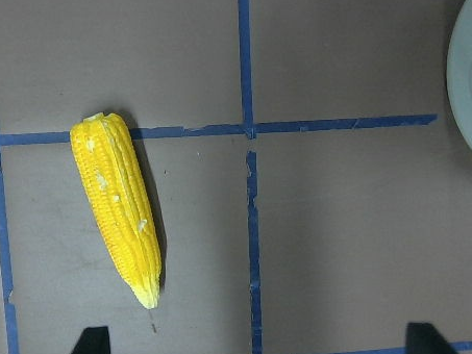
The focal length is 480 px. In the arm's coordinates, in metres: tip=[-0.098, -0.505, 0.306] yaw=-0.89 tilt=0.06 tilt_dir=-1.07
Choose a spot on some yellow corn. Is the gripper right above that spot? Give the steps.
Yellow corn: pixel (119, 204)
Spot straight below the gripper: (211, 185)
Offset right in the picture: about -0.082 m
Offset up in the picture: about -0.007 m
Picture right, in the arm's axes = (cos(yaw), sin(yaw)) = (cos(-0.89), sin(-0.89)) = (0.629, -0.777)
Picture up, in the arm's axes = (-sin(yaw), cos(yaw)) = (0.777, 0.629)
Move = offset right * picture right + offset up * picture up = -0.082 * (0.629, -0.777) + (-0.007) * (0.777, 0.629) = (-0.057, 0.059) m
New position = tip + move = (-0.098, -0.505) + (-0.057, 0.059) = (-0.155, -0.446) m
Distance to move = sqrt((-0.057)^2 + 0.059^2) = 0.082 m
Lined up (within 0.02 m)? 0.082 >= 0.02, so no
